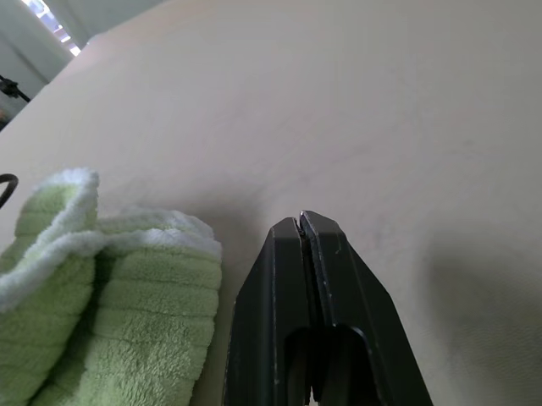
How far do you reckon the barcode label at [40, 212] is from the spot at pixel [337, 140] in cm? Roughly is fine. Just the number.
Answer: Barcode label not found
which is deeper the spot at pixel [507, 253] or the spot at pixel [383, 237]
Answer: spot at pixel [383, 237]
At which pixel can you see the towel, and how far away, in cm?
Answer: [102, 320], 12cm
